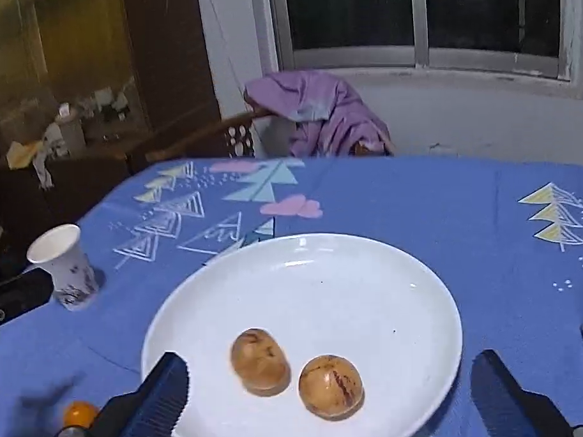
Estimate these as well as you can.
The depth of the white plate is 14 in.
Comparing the round tan purple-streaked fruit at (330, 388) with the purple cloth, the object at greater depth is the purple cloth.
Measured from the camera, the white paper cup is 15 in away.
